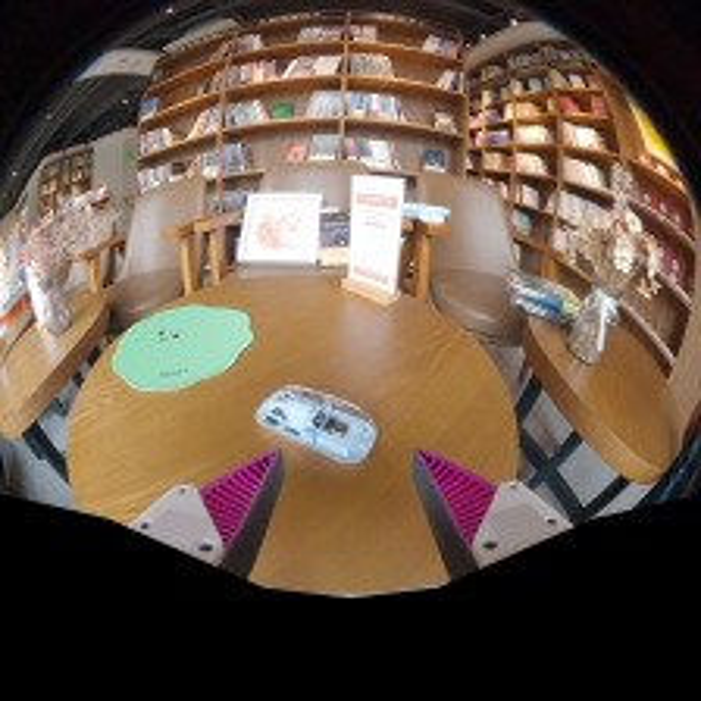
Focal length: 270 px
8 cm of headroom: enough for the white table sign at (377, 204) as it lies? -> No.
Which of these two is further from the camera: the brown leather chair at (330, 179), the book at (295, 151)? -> The book.
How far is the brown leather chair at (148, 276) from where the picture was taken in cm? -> 89.3 cm.
